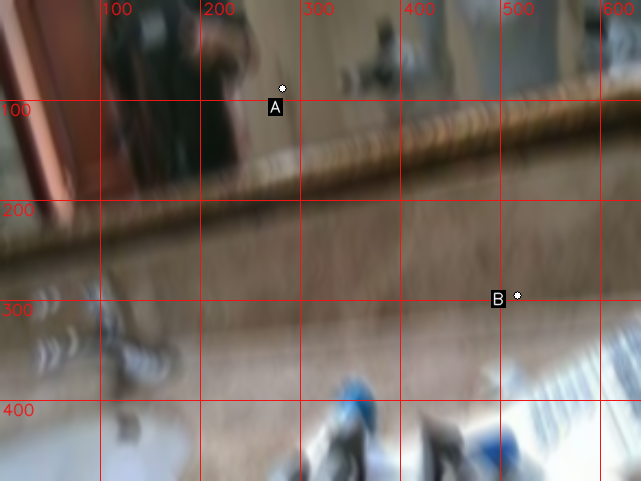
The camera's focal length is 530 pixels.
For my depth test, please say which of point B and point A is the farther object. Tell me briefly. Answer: Point A.
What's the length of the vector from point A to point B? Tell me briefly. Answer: I'd say 2190 mm.
